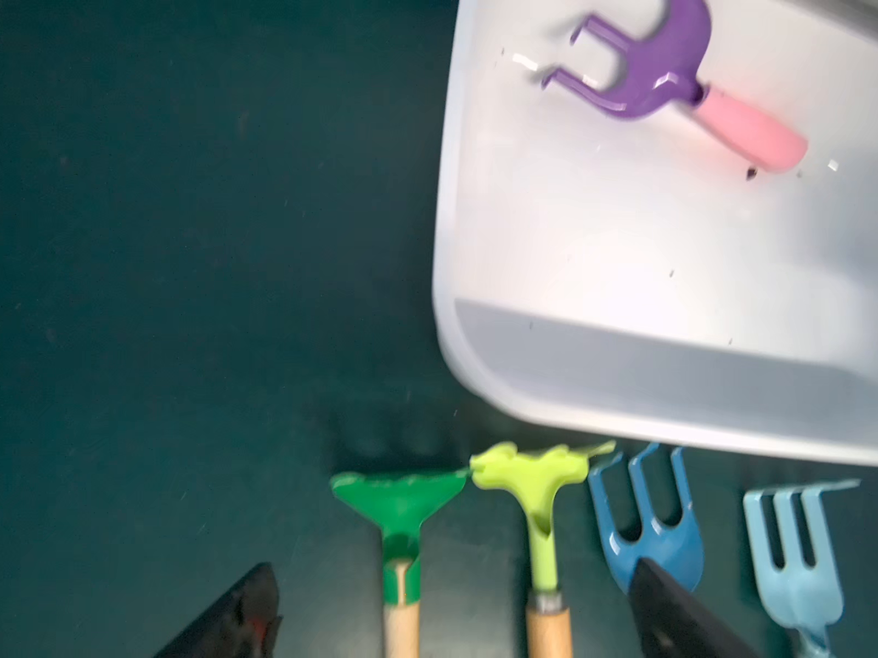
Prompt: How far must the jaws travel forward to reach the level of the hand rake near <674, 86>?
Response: About 8.7 inches.

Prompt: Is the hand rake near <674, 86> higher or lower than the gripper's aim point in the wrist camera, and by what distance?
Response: 4.7 inches up.

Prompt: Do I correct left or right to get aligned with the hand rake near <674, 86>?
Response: Right.

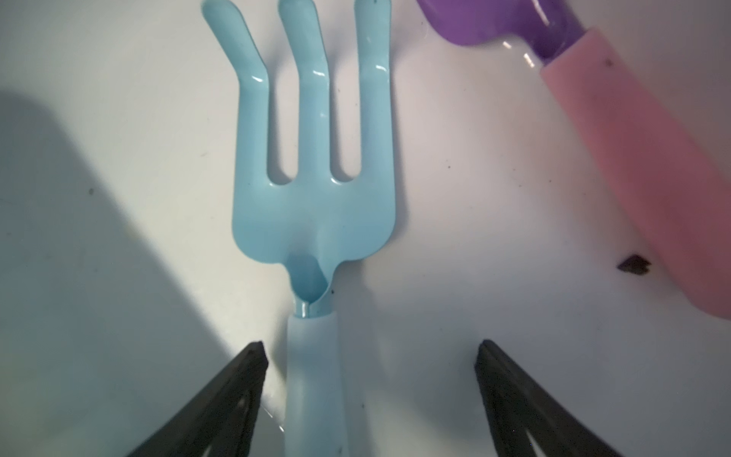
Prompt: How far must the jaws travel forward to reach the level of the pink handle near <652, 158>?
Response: About 1.1 inches.

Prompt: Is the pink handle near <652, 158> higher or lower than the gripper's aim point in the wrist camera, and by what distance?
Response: 2.6 inches up.

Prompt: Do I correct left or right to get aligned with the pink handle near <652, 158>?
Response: Right.

